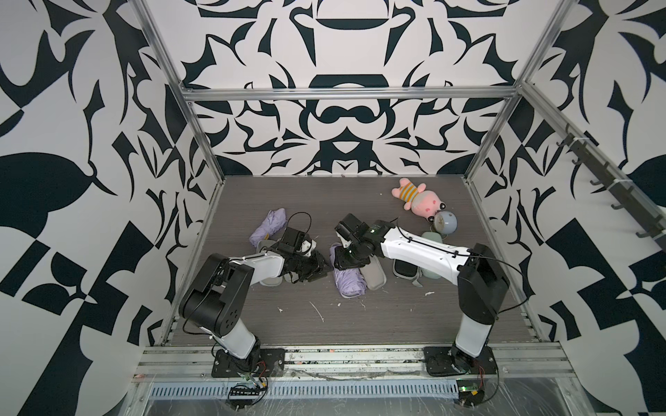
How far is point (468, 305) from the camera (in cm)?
49.3
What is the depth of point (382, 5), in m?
0.756
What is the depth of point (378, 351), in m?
0.785
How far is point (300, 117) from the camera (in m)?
1.042
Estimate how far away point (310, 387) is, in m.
0.720
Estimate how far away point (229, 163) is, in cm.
121.0
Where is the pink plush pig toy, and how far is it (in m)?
(424, 203), 1.049 m
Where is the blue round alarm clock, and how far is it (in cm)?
(445, 223), 97.4 cm
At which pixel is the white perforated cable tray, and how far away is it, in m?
(384, 390), 0.714 m
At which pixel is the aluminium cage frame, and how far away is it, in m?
(558, 361), 0.768 m
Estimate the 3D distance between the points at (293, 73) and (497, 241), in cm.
101.9
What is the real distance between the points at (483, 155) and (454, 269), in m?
0.865
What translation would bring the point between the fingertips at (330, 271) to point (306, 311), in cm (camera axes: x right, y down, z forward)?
-7.8, 11.7, -5.0
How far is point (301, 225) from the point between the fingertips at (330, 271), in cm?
19.1
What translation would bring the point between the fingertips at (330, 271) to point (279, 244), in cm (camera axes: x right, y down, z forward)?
-14.6, -11.4, -13.6
